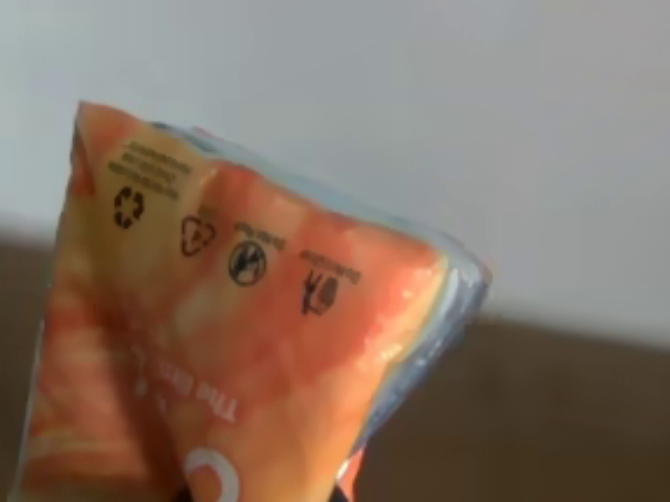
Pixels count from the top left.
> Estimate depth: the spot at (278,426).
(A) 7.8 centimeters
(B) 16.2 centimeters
A
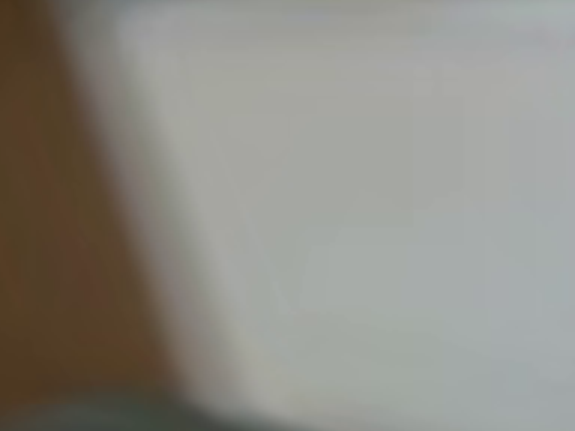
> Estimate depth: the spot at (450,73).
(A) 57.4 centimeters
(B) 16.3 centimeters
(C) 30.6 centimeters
A
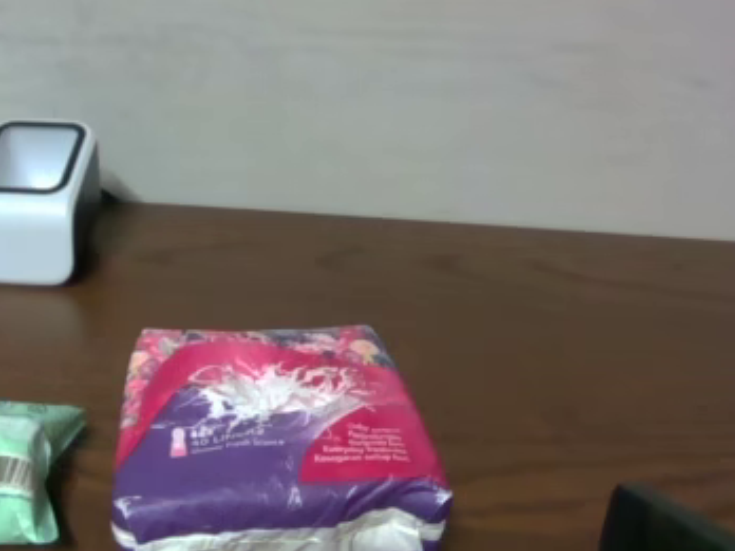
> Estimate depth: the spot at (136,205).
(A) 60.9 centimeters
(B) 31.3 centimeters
A
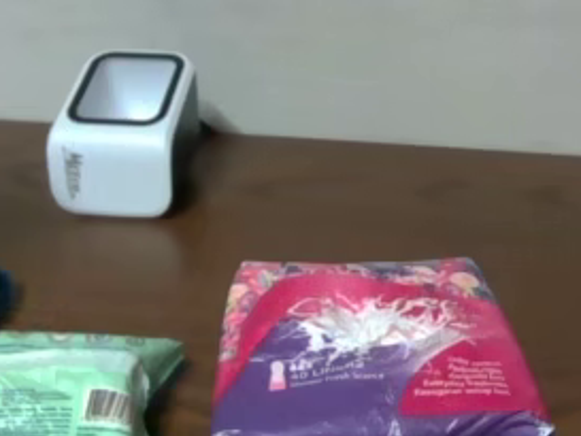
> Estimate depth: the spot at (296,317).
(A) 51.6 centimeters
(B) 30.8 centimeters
B
